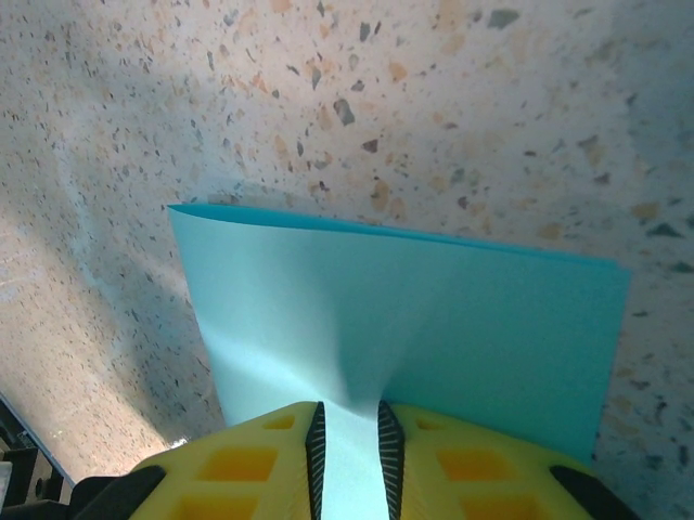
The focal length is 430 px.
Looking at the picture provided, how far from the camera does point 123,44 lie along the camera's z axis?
0.343ft

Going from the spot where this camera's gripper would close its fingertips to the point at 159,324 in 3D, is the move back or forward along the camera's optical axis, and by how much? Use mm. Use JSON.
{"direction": "forward", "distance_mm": 54}

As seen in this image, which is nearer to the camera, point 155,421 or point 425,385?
point 425,385

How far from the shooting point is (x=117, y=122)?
119 millimetres

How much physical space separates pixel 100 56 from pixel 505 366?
125 mm

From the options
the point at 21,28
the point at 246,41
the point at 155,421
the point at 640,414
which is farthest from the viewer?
the point at 155,421

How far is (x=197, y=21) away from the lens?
8.6 centimetres

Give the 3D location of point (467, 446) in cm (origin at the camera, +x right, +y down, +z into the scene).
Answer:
(2.0, 3.0, 6.9)

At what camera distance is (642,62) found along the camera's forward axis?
0.05 meters

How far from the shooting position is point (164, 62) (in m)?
0.10

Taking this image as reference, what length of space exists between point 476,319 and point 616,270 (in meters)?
0.02

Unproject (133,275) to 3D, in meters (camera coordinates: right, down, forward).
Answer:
(-0.074, 0.004, 0.146)

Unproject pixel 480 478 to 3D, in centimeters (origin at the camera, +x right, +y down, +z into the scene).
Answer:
(2.2, 3.5, 6.9)

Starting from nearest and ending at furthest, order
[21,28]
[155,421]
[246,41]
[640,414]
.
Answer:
[640,414] → [246,41] → [21,28] → [155,421]

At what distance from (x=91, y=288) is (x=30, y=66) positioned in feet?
0.28

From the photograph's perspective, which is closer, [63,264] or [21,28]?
[21,28]

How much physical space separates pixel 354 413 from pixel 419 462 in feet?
0.11

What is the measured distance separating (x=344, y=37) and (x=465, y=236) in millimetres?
38

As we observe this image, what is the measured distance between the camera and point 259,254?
95 millimetres

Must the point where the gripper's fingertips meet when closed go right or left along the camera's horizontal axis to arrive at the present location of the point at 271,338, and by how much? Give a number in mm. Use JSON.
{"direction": "left", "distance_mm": 20}

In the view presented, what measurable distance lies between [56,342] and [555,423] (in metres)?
0.26

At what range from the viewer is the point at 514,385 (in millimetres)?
70

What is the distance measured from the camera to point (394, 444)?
78mm

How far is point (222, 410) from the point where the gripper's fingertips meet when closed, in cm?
6.4

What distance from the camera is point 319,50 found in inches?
2.82

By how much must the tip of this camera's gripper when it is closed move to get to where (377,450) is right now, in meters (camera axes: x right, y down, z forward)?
(0.005, 0.008, 0.003)
